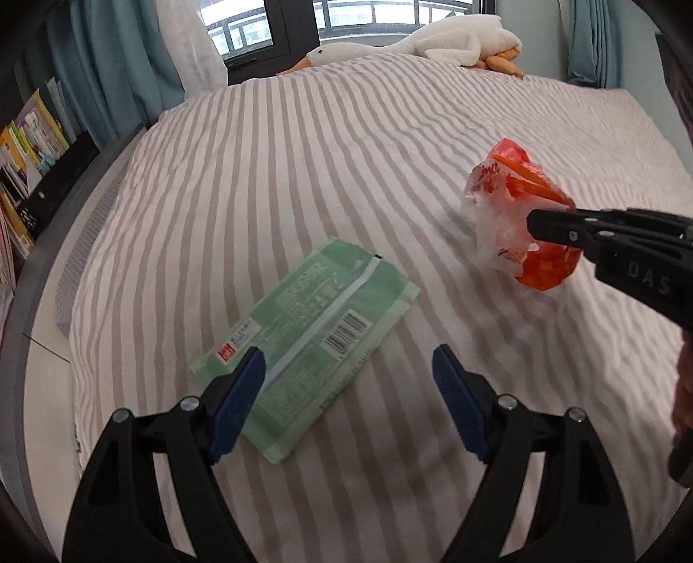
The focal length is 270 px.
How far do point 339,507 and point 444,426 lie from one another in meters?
0.075

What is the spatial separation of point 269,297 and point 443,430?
141 mm

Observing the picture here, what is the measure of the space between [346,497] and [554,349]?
165 millimetres

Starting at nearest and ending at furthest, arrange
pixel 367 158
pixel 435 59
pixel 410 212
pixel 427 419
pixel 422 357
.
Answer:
pixel 427 419 < pixel 422 357 < pixel 410 212 < pixel 367 158 < pixel 435 59

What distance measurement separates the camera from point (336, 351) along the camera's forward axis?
15.6 centimetres

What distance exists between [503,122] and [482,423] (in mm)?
483

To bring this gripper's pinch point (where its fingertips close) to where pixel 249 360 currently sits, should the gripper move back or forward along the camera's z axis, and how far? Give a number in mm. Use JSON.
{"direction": "back", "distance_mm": 28}

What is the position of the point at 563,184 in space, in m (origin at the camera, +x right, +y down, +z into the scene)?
(0.280, -0.126, 0.244)

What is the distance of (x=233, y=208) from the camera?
0.238 m

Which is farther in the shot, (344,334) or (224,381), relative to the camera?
(344,334)

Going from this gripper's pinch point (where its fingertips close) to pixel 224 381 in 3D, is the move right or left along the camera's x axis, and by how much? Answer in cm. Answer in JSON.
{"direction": "left", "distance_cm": 4.6}

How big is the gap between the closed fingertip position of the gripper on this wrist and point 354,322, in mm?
37

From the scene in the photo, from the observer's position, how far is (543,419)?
6.4 cm

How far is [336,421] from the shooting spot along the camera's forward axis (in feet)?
0.451

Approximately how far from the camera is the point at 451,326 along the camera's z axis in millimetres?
164

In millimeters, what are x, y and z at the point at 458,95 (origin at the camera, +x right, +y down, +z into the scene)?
(209, -350, 383)

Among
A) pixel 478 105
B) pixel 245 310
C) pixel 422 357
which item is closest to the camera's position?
pixel 422 357

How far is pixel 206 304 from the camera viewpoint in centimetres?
18.0

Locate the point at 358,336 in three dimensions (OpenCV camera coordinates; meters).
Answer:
(0.007, 0.034, 0.161)

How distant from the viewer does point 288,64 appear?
2.176 feet

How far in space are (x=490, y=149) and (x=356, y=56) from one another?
1.695 ft

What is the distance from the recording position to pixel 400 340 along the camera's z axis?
16.3 centimetres

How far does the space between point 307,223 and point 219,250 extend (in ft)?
0.265

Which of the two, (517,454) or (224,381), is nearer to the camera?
(517,454)

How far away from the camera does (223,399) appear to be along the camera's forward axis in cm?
7.7

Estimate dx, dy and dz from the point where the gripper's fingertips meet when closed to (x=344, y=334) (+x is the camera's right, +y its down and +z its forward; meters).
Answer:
(-0.002, -0.002, 0.031)
